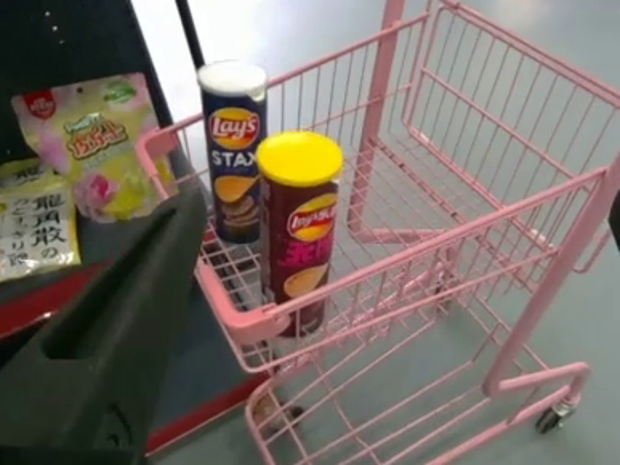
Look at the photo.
For my lab report, what is the width of the yellow lid @ (297, 154)? Use a full sentence.
=> To fit around the yellow lid @ (297, 154), the fingers should spread 0.066 m.
Is the yellow lid @ (297, 154) or the pink cart @ (497, 145) the nearer one? Use a full sentence.
=> Between the yellow lid @ (297, 154) and the pink cart @ (497, 145), the one that comes first in depth is the yellow lid.
